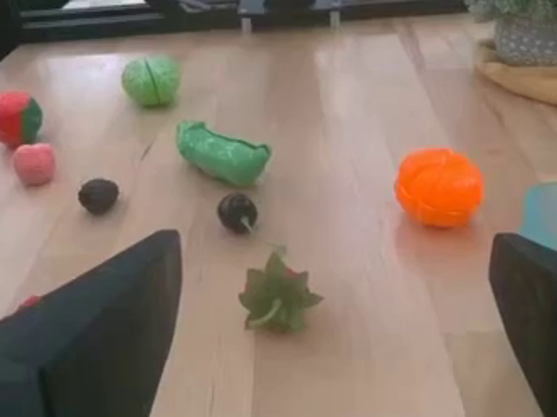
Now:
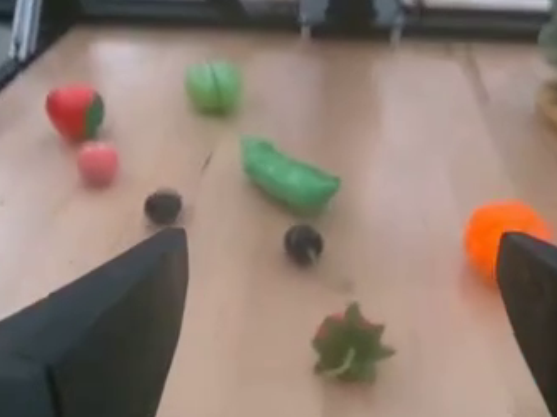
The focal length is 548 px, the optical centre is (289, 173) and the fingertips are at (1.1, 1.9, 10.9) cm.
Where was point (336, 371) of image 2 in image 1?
[260, 319]
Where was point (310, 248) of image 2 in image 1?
[244, 215]
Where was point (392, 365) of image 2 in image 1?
[323, 311]
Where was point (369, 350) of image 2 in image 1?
[295, 299]
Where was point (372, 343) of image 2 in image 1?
[297, 292]
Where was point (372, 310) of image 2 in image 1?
[306, 265]
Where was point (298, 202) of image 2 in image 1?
[231, 174]
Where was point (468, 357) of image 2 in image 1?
[400, 296]
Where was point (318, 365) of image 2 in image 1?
[248, 320]
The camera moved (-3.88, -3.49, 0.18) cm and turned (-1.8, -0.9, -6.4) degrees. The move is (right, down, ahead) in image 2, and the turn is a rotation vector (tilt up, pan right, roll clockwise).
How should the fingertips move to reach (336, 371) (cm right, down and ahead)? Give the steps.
In image 1: (260, 319)
Lens distortion: small
Without the rotation = (260, 319) rotated by (1.8, 0.9, 6.4) degrees = (254, 297)
Parallax in x = 254 - 336 = -82 px
Pixels from centre = 254 - 289 = -35 px
Depth = (focal length * move right - pixels from centre * move ahead) / parallax = (548 * (-3.88) - (-35) * 0.18) / (-82) = (-2126.24 - (-6.3)) / (-82) = -2119.94 / (-82) = 25.9 cm
Right of the camera = (x - centre x) * depth / focal length = (336 - 289) * 25.9 / 548 = 2.2 cm
Down from the camera = (y - centre y) * depth / focal length = (371 - 173) * 25.9 / 548 = 9.4 cm
From the fingertips = (right, down, depth) - fingertips = (2.2, 9.4, 25.9) - (1.1, 1.9, 10.9) = (1.1, 7.5, 15.0) cm
Is that point where the fingertips would close? no
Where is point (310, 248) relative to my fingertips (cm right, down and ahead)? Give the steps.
In image 1: (244, 215)
Lens distortion: small
Without the rotation = (244, 215) rotated by (1.8, 0.9, 6.4) degrees = (249, 193)
Parallax in x = 249 - 310 = -61 px
Pixels from centre = 249 - 289 = -40 px
Depth = (focal length * move right - pixels from centre * move ahead) / parallax = (548 * (-3.88) - (-40) * 0.18) / (-61) = (-2126.24 - (-7.2)) / (-61) = -2119.04 / (-61) = 34.7 cm
Right of the camera = (x - centre x) * depth / focal length = (310 - 289) * 34.7 / 548 = 1.3 cm
Down from the camera = (y - centre y) * depth / focal length = (248 - 173) * 34.7 / 548 = 4.7 cm
From the fingertips = (right, down, depth) - fingertips = (1.3, 4.7, 34.7) - (1.1, 1.9, 10.9) = (0.2, 2.8, 23.8) cm
Is that point where the fingertips would close? no
